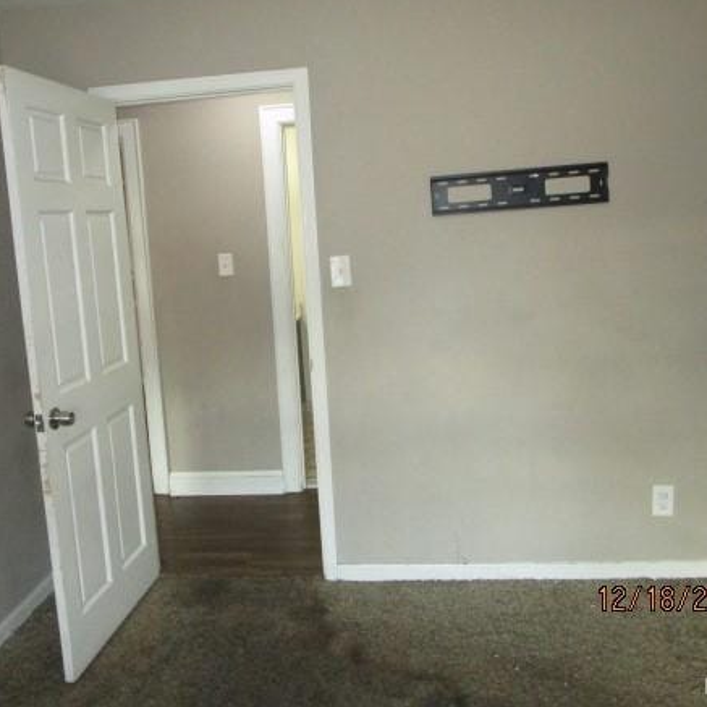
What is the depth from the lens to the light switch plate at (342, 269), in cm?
247.3
